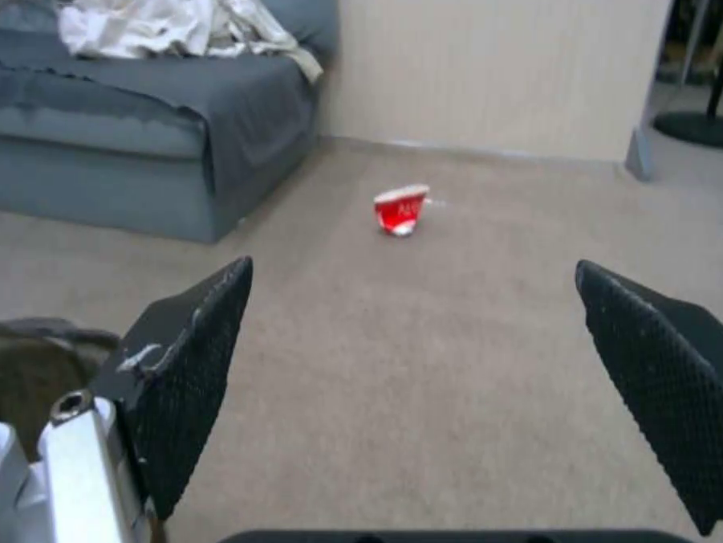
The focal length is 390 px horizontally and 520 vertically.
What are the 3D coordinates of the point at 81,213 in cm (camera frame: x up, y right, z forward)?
(11.3, -73.0, 102.7)

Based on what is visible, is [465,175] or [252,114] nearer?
[252,114]

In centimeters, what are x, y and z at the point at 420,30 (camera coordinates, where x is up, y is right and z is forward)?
(63.1, 20.5, 136.4)

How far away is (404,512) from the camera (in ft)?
1.56

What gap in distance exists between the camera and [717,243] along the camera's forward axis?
3.245ft

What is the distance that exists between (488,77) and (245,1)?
825mm

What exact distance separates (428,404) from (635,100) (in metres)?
1.23

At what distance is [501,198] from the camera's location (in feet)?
3.87

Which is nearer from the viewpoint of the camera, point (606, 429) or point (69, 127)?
point (606, 429)

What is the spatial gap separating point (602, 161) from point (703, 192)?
11.90 inches

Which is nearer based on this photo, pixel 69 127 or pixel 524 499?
pixel 524 499

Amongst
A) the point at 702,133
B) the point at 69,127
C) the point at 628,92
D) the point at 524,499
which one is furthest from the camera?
the point at 702,133

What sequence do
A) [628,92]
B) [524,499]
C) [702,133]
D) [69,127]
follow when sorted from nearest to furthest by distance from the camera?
[524,499] → [69,127] → [628,92] → [702,133]

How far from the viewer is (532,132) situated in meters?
1.41

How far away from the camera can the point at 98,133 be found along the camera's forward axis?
0.89 meters

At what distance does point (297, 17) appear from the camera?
1.29 metres

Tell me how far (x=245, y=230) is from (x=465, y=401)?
66.4 cm

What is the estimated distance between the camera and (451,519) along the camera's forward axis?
18.41 inches

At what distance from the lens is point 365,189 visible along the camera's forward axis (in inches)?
47.93

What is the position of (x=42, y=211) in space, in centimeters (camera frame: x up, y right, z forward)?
(12.0, -85.4, 105.8)

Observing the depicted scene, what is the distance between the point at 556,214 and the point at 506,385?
0.62m

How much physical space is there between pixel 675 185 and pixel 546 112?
0.45 metres

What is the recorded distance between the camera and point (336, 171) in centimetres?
132.3
